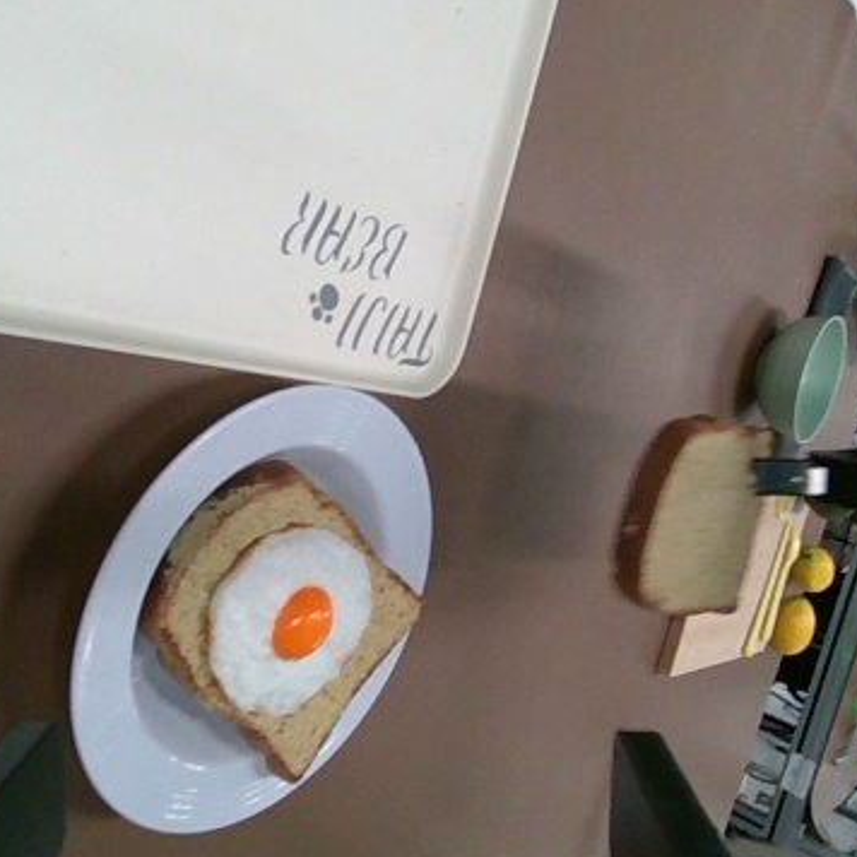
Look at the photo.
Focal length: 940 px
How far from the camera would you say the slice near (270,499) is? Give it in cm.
41.7 cm
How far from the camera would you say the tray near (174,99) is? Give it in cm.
35.8 cm
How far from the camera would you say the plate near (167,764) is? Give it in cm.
41.3 cm
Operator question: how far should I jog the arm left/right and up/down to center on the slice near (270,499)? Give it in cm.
Left: 4.7 cm, then up: 0.7 cm
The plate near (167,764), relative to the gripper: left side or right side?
Left
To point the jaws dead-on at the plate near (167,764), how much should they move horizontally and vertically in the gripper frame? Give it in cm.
Left: 9.2 cm, then down: 11.0 cm
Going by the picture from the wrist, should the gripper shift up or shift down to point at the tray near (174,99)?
Up
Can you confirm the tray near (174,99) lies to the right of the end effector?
No
